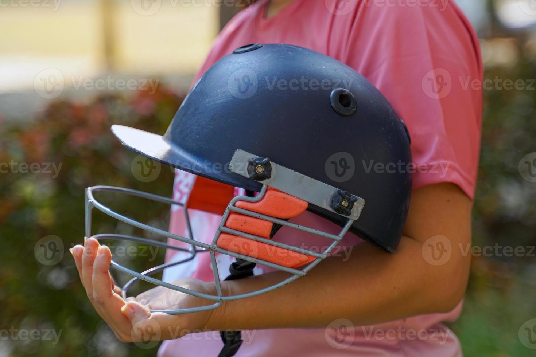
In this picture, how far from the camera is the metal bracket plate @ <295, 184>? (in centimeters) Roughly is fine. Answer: approx. 83 centimeters
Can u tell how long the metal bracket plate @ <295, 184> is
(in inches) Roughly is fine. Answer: approx. 5 inches
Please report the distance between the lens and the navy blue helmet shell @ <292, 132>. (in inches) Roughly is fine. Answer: approx. 34 inches
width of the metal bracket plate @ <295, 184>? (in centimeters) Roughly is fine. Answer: approx. 2 centimeters
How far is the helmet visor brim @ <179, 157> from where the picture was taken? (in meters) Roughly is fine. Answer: approx. 0.87 meters
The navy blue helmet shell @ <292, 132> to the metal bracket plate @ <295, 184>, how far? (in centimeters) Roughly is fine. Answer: approx. 6 centimeters
